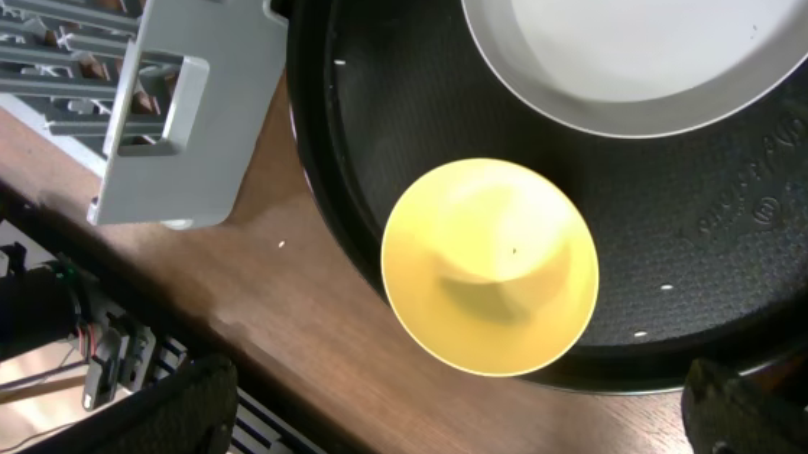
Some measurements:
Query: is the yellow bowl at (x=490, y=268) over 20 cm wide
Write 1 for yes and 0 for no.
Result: 0
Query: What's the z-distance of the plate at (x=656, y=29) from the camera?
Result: 24.9 cm
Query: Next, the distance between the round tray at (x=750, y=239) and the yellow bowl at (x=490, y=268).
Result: 14.6 cm
